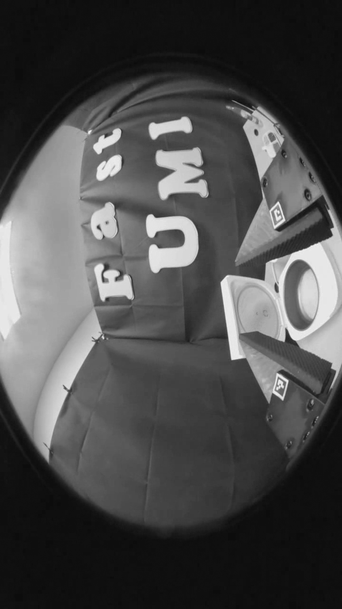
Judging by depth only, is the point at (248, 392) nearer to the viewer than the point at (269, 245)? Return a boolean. false
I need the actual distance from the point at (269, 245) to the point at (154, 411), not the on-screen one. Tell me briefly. About 88.0cm.
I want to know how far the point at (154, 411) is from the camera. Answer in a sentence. I'd say 66.4cm.
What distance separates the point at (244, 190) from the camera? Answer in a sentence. The depth is 60.9cm.
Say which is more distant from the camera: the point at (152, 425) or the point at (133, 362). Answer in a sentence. It's the point at (133, 362).
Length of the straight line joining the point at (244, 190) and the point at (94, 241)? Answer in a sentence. I get 119.1cm.
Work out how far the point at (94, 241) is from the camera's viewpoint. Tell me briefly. Roughly 91.7cm from the viewpoint.
